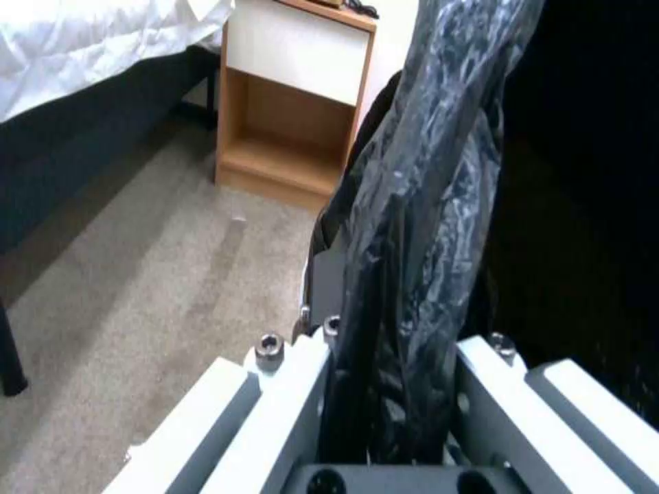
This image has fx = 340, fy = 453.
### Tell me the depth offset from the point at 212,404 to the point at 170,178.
91.8 centimeters

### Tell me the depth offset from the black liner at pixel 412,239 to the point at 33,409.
39.7 centimeters

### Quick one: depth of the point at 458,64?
7.4 centimeters

